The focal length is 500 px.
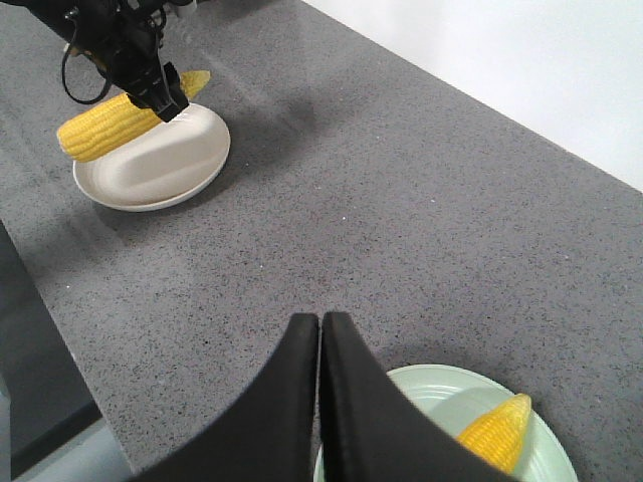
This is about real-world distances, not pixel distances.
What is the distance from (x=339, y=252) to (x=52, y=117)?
1.519 feet

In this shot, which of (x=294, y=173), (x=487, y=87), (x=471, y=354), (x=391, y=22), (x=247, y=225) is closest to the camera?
(x=471, y=354)

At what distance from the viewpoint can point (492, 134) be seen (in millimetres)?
640

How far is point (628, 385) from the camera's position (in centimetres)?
42.9

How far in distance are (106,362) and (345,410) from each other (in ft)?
1.471

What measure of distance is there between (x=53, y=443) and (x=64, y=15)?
365 mm

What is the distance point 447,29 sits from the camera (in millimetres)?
663

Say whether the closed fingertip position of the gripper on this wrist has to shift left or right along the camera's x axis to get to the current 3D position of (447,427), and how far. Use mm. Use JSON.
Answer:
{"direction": "right", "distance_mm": 102}

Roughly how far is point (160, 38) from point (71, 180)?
249mm

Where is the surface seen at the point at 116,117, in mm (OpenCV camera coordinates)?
(-217, -113, 531)

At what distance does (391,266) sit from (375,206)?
0.085 metres

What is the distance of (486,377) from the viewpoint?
1.439 ft

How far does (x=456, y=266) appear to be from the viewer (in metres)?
0.515

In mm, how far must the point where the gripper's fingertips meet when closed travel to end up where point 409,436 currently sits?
52

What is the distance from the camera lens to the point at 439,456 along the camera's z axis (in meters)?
0.064

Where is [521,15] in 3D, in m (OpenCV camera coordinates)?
(0.225, -0.236, 0.567)

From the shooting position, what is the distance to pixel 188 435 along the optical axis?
1.378ft

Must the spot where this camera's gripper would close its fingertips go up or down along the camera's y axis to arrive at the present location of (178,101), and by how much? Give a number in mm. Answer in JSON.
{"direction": "up", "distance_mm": 149}

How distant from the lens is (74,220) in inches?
22.81

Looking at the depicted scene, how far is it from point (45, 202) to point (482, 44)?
0.568 metres

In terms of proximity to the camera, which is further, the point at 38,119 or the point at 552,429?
the point at 38,119

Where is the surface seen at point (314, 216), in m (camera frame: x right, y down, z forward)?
(-0.007, -0.009, 0.567)

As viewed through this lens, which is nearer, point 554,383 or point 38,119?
point 554,383

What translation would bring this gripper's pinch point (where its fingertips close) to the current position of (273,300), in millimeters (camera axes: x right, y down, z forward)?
(-48, 46, 378)

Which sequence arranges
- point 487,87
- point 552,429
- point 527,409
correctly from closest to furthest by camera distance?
point 527,409 < point 552,429 < point 487,87

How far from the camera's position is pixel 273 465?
61 millimetres

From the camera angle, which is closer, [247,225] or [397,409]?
[397,409]
